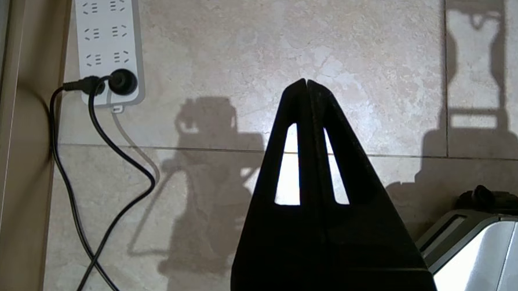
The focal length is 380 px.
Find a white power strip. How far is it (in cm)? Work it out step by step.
Position in the image: (108, 25)
Edge pixels: (77, 40), (140, 35)
Span in the image = √((140 − 77)² + (40 − 35)²) = 63 px
True span ≈ 9.4 cm
Distance = focal length × true span ÷ span in the image = 380 × 9.4 ÷ 63 = 56.7 cm
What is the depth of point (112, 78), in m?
0.558
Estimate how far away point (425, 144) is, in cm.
62.7
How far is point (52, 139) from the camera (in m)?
0.587
